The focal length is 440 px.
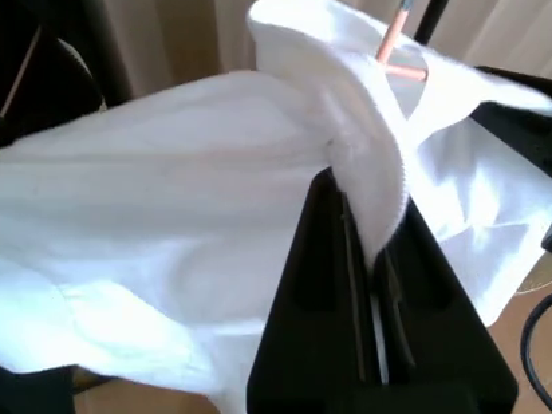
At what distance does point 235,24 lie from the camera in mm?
679

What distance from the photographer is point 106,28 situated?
57.7 cm

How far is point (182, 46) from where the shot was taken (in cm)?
70.5

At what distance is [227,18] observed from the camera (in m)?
0.662

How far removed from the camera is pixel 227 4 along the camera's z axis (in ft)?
2.097

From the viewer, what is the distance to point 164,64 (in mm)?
735

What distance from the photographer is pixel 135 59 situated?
0.669 m
